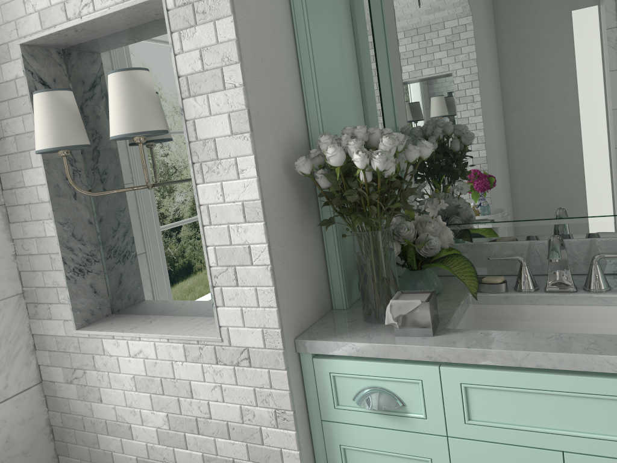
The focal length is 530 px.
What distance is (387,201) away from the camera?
5.39 ft

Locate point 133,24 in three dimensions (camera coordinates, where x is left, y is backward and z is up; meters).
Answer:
(0.62, -1.89, 0.65)

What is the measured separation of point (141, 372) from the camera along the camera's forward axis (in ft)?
6.38

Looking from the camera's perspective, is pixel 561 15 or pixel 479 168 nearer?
pixel 561 15

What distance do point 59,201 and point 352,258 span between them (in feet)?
3.74

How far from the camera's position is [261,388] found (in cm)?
171

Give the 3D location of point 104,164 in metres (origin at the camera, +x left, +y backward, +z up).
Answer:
(0.81, -2.11, 0.18)

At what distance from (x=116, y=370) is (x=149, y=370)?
17 cm

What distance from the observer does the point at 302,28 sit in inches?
71.7

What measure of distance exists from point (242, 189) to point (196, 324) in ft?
1.98

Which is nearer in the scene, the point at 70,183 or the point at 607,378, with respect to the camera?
the point at 607,378

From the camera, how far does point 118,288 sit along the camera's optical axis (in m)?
2.19

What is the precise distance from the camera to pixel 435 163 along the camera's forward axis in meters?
2.13

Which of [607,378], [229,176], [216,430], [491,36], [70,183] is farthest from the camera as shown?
[70,183]

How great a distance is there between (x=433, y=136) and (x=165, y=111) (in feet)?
3.38

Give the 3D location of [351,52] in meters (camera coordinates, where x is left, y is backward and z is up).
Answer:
(-0.17, -2.15, 0.63)

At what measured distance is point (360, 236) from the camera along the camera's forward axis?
1.71 meters

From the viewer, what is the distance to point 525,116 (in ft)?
6.41

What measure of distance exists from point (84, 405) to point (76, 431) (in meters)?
0.15

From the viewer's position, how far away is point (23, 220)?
2.11 meters

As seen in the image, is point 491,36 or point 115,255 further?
point 115,255

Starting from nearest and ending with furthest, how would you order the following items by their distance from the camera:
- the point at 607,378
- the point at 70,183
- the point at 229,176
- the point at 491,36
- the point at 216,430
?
the point at 607,378 → the point at 229,176 → the point at 216,430 → the point at 491,36 → the point at 70,183

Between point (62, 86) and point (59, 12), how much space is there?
1.13 ft
